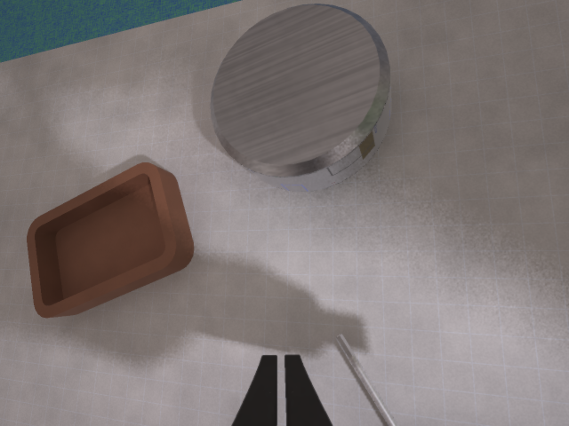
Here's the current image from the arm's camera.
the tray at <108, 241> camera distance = 20.7 centimetres
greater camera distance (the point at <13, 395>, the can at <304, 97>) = the point at <13, 395>
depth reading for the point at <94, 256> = 20.8 centimetres
